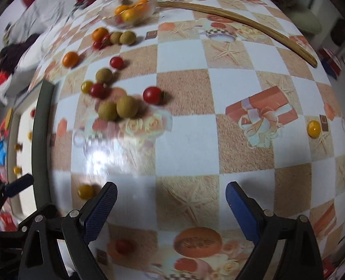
Depth of the spot at pixel (x=87, y=185) from the viewer? Answer in mm.
~147 millimetres
Give me the depth of the spot at pixel (x=92, y=246). Answer in mm.
~137 millimetres
How far would I have to move to get from the spot at pixel (x=289, y=100) to the spot at pixel (x=282, y=80) in a straight line? Answer in mm.
~31 millimetres
